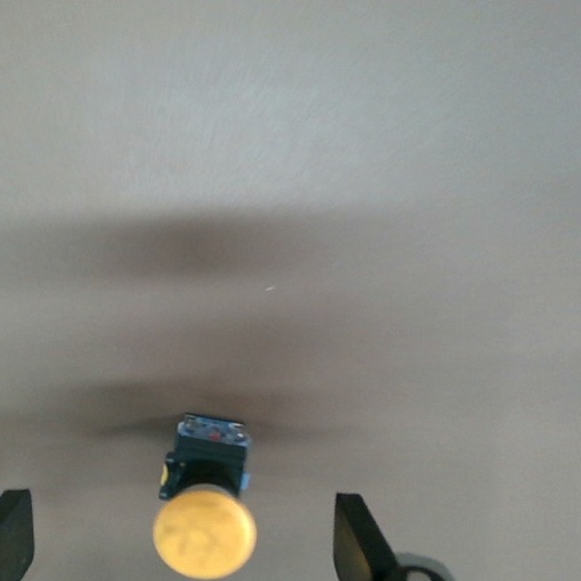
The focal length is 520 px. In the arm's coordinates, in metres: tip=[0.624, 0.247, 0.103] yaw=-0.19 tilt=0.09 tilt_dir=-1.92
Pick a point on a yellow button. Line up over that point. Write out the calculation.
Yellow button: at (206, 533)
Where the gripper would land: (202, 391)
Offset right in the picture ≈ 0.004 m
Offset up in the picture ≈ -0.028 m
Picture right, in the arm's axes = (cos(yaw), sin(yaw)) = (cos(-0.19), sin(-0.19)) = (0.982, -0.189)
Picture up, in the arm's axes = (-sin(yaw), cos(yaw)) = (0.189, 0.982)
Move = offset right · picture right + offset up · picture up = 0.004 · (0.982, -0.189) + (-0.028) · (0.189, 0.982) = (-0.001, -0.028) m
Target = tip + move = (0.624, 0.247) + (-0.001, -0.028) = (0.623, 0.219) m
Distance to move = √((-0.001)² + (-0.028)²) = 0.028 m
Lined up to begin with (within 0.02 m)? 0.028 ≥ 0.02, so no
